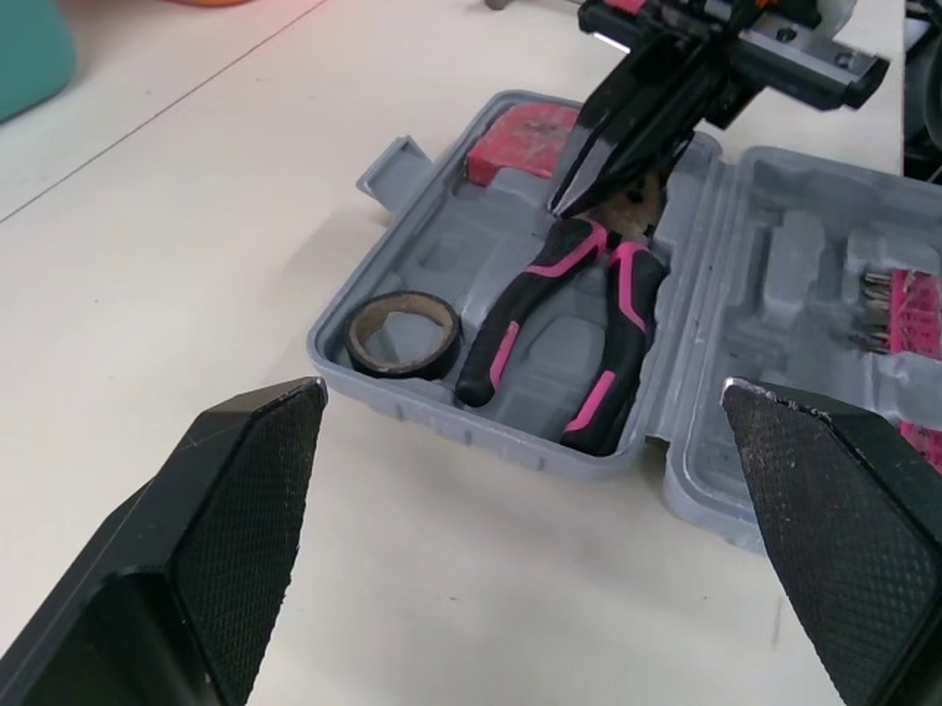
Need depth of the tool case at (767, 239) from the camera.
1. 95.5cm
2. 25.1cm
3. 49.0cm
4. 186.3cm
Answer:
2
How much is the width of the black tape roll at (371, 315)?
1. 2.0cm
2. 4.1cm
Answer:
2
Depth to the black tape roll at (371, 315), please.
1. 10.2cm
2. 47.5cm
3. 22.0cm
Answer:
3
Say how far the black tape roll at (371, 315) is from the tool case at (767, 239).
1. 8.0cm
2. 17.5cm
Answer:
2
